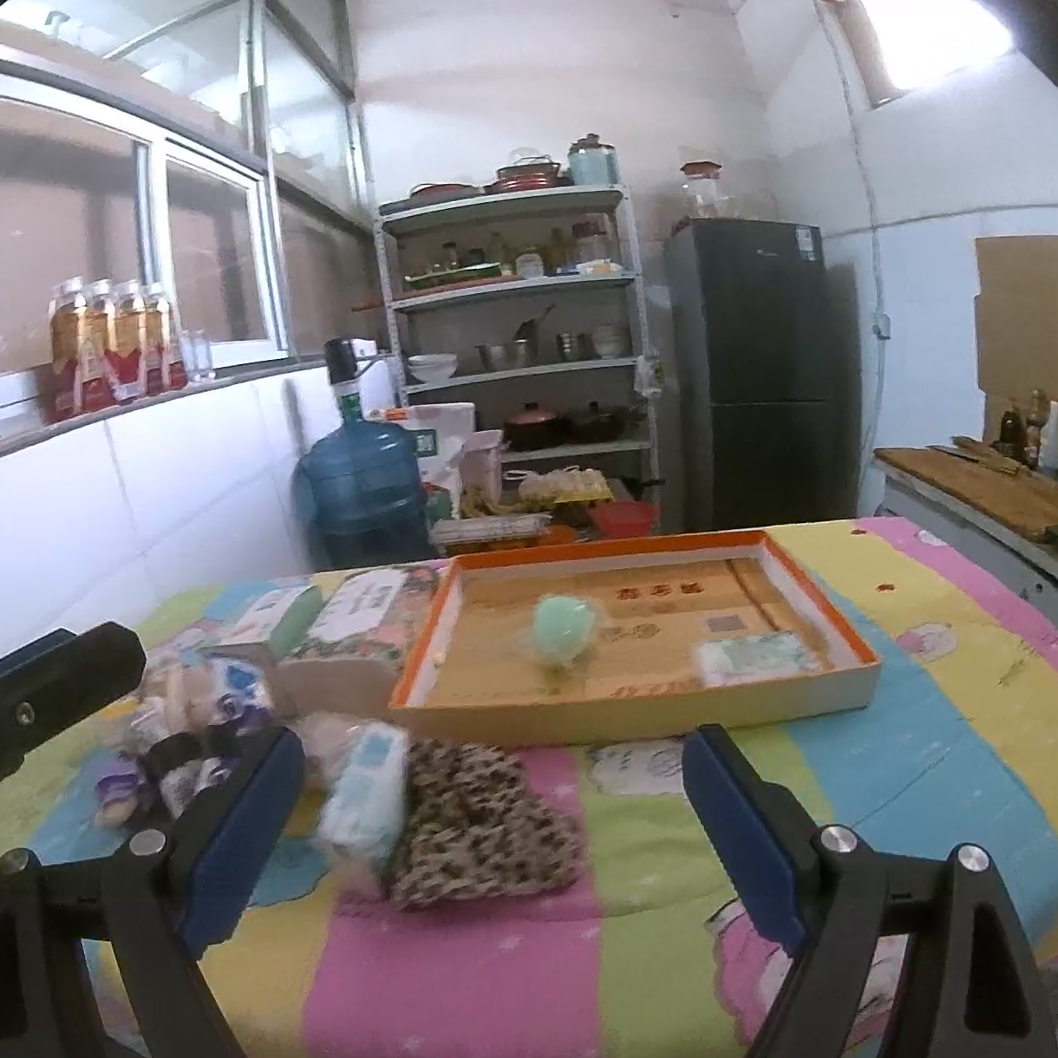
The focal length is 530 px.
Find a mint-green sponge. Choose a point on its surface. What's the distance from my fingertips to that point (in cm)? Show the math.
Where the fingertips would meet: at (500, 726), depth ≈ 12.9 cm
Mint-green sponge: at (566, 630), depth ≈ 34.9 cm
Forward = object depth - fingertip depth = 34.9 - 12.9 = 22.0 cm
Right of the fingertips ≈ 4.5 cm
Down from the fingertips ≈ -0.3 cm
Straight-line distance = √(forward² + right² + down²) = √(22.0² + 4.5² + (-0.3)²) = 22.5 cm
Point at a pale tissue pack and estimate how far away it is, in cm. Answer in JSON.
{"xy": [366, 790], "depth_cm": 22.2}
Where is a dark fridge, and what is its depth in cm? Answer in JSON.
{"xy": [759, 364], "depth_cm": 171.4}
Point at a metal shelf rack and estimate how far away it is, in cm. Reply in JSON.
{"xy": [518, 373], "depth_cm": 198.6}
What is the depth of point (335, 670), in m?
0.324
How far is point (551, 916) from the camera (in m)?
0.198
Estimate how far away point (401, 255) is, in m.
2.048
